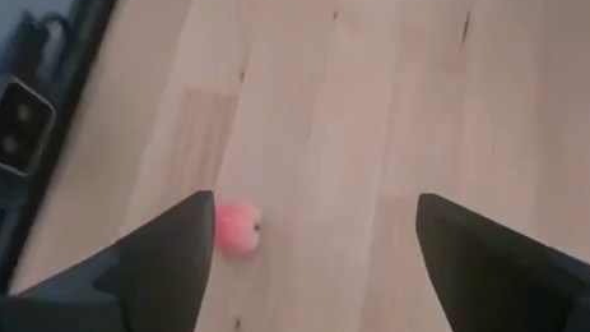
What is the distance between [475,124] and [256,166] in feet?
0.457

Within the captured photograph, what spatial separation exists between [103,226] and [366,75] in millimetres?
183

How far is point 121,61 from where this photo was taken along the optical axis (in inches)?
10.16

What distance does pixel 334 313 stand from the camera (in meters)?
0.227

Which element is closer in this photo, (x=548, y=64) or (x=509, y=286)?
(x=509, y=286)

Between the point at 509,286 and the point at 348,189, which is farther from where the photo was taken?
the point at 348,189

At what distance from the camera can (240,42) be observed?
10.42 inches

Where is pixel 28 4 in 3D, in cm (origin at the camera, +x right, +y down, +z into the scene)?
(-17.9, -10.8, 26.2)

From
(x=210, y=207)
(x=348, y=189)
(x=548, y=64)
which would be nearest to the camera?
(x=210, y=207)

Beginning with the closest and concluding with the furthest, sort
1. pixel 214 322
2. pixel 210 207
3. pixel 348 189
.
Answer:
1. pixel 210 207
2. pixel 214 322
3. pixel 348 189

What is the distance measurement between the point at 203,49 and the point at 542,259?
0.775ft

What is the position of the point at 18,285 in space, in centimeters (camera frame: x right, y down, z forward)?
(-15.3, 6.6, 22.3)

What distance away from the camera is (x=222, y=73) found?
0.259 meters

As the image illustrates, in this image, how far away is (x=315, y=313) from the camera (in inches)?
8.93

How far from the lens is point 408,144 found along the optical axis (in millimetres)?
253

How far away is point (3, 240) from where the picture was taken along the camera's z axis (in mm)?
223

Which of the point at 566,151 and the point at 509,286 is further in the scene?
the point at 566,151

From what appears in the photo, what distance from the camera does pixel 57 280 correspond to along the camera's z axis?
6.1 centimetres

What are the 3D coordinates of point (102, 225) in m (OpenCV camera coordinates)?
(-0.110, 0.034, 0.232)

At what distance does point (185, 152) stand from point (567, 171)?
23.3 cm

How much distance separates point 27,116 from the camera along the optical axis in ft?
0.696

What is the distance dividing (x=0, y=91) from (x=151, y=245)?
175 mm

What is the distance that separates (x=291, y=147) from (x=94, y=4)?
0.531 ft
